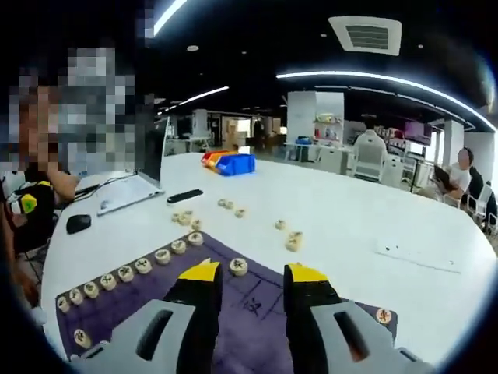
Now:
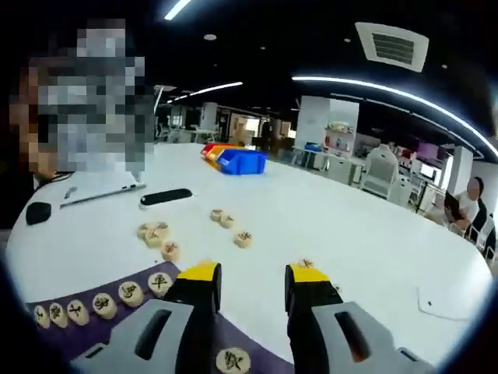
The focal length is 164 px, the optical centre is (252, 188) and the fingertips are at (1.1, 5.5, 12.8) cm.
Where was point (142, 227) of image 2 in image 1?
[174, 215]
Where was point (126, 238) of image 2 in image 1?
[162, 226]
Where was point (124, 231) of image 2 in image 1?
[159, 223]
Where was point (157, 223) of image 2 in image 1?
[184, 211]
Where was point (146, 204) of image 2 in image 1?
[172, 202]
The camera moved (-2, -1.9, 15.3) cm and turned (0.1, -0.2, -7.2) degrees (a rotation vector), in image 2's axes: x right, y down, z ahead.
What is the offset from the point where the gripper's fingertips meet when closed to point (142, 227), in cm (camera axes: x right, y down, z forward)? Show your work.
Same point in image 1: (174, 215)
Lens distortion: too large to triangulate
Estimated depth ≈ 20.8 cm
Right of the camera ≈ -17.2 cm
Down from the camera ≈ 6.1 cm
Offset = (right, down, depth) - fingertips = (-17.2, 6.1, 20.8) - (1.1, 5.5, 12.8) = (-18.3, 0.6, 8.0) cm
Between the fingers? no
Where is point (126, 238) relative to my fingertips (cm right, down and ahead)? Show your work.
Same point in image 1: (162, 226)
Lens distortion: too large to triangulate
Estimated depth ≈ 18.6 cm
Right of the camera ≈ -19.2 cm
Down from the camera ≈ 7.6 cm
Offset = (right, down, depth) - fingertips = (-19.2, 7.6, 18.6) - (1.1, 5.5, 12.8) = (-20.3, 2.1, 5.8) cm
Between the fingers? no
